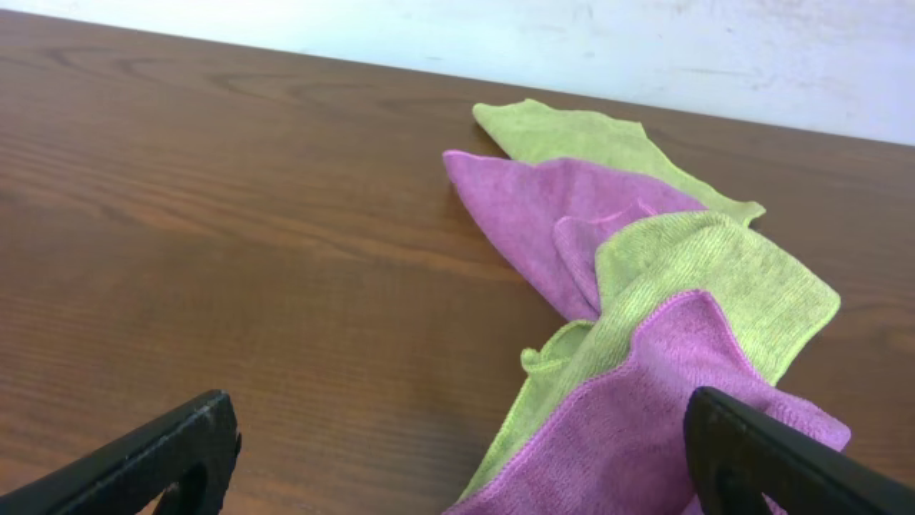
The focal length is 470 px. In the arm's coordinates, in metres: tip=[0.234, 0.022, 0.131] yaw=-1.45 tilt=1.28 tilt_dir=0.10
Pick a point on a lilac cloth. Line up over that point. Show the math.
Lilac cloth: at (598, 464)
Going straight down, the gripper lands: below the picture
Gap right in the picture ≈ 0.071 m
Gap up in the picture ≈ 0.043 m
Picture right, in the arm's axes = (cos(yaw), sin(yaw)) = (cos(-1.45), sin(-1.45)) = (0.121, -0.993)
Picture up, in the arm's axes = (-sin(yaw), cos(yaw)) = (0.993, 0.121)
Move = gap right · picture right + gap up · picture up = 0.071 · (0.121, -0.993) + 0.043 · (0.993, 0.121) = (0.051, -0.065) m
Target = tip + move = (0.234, 0.022) + (0.051, -0.065) = (0.285, -0.043) m
Length of the move = √(0.051² + (-0.065)²) = 0.083 m
Already lined up (within 0.02 m)? 0.083 ≥ 0.02, so no
